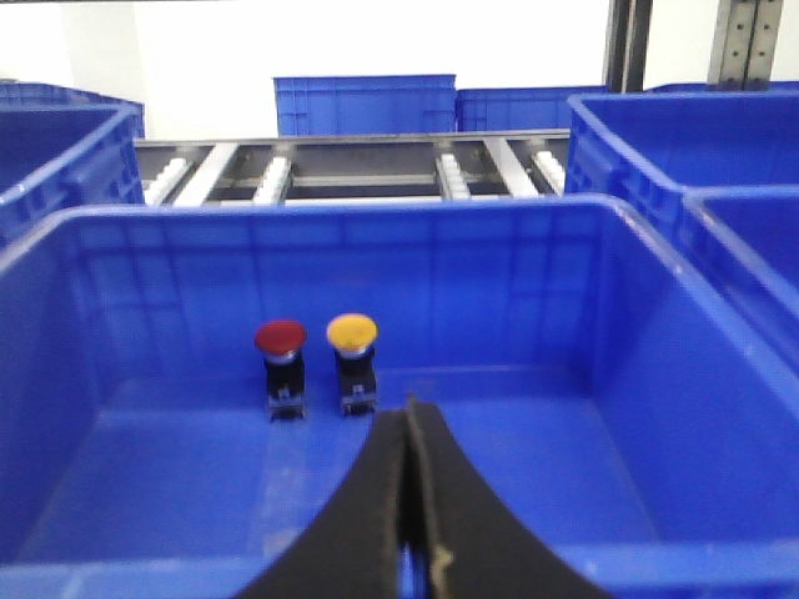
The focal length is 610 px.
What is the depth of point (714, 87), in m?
1.247
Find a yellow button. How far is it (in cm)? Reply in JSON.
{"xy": [351, 331], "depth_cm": 46.9}
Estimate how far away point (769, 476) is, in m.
0.283
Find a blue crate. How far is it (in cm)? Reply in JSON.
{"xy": [401, 102], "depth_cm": 145.5}
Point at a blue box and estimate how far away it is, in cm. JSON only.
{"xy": [68, 156], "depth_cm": 58.4}
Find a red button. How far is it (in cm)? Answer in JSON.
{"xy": [279, 337], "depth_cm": 46.6}
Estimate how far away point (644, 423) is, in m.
0.412
